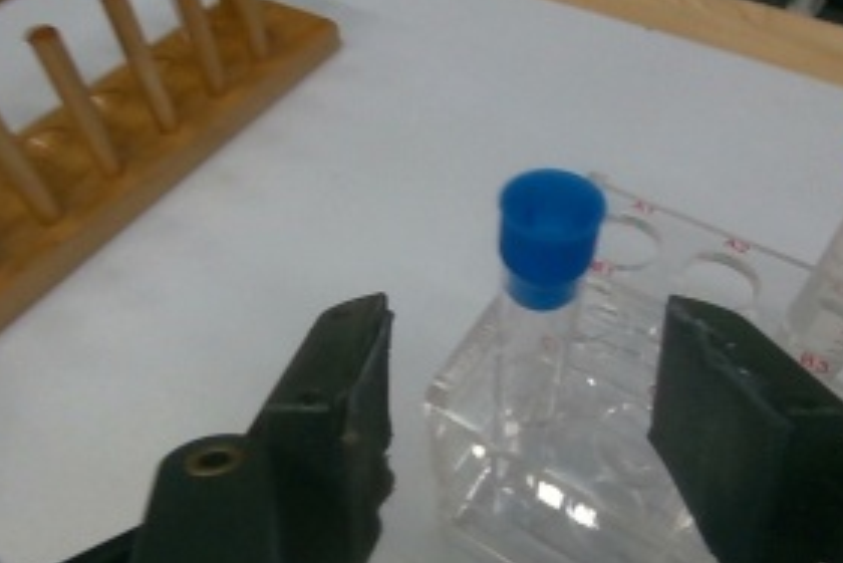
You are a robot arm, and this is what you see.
- How long is the blue cap?
1: 2 centimetres
2: 1 centimetre
- 1
- What distance is the blue cap from the camera at?
1: 2 centimetres
2: 10 centimetres
3: 6 centimetres
4: 3 centimetres
- 2
